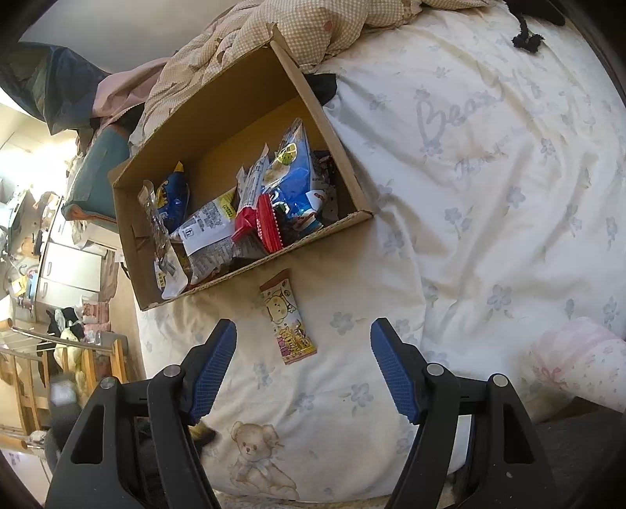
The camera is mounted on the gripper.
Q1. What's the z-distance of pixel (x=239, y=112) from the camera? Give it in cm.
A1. Roughly 24.0 centimeters from the viewpoint.

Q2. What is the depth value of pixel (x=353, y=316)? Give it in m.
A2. Close to 0.211 meters.

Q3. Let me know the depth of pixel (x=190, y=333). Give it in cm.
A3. Close to 31.0 centimeters.

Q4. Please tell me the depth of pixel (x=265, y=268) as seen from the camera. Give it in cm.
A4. 27.5 centimeters, roughly.

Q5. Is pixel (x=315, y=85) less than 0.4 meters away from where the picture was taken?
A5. Yes.

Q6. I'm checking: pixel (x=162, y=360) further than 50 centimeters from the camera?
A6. No.

